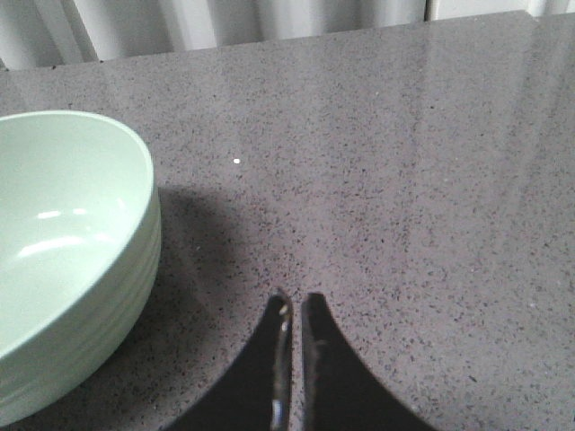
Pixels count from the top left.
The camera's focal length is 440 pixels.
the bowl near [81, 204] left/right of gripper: left
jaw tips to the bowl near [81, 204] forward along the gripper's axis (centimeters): 19.7
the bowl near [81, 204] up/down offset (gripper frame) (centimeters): 3.8 down
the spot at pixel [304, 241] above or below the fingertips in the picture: above
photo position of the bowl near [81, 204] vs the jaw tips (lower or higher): higher
